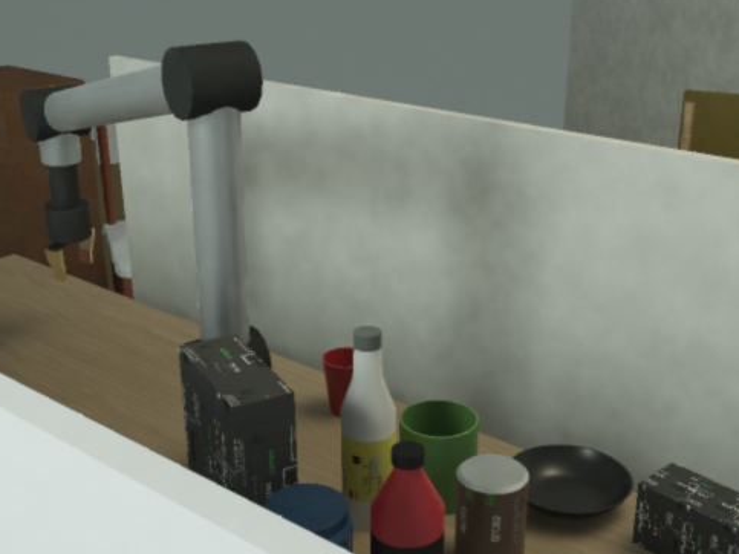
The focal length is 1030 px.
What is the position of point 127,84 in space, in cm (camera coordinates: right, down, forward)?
(-27.5, -21.8, 118.7)

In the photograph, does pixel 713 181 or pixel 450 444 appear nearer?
pixel 450 444

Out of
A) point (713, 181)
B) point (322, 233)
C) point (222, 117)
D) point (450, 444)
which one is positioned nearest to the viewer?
point (222, 117)

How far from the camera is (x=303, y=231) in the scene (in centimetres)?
185.4

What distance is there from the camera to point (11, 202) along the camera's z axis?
256.0 centimetres

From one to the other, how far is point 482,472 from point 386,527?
0.561ft

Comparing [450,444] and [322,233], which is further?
[322,233]

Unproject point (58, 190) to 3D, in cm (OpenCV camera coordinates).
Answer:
(-45.2, -12.6, 151.9)

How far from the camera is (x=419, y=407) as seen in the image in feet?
3.979

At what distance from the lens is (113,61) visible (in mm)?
2074

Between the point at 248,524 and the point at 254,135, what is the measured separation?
1511 millimetres

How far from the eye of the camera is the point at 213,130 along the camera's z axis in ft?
3.477

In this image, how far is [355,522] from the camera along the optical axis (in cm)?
114.2

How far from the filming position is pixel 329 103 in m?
1.725

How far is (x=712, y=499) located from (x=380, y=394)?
362 millimetres

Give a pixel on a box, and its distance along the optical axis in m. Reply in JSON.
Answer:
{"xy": [703, 527], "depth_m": 1.039}

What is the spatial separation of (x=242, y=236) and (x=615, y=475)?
1.696ft

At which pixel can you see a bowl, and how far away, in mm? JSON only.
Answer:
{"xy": [574, 481], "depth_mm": 1227}

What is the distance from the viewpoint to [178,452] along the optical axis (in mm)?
1307
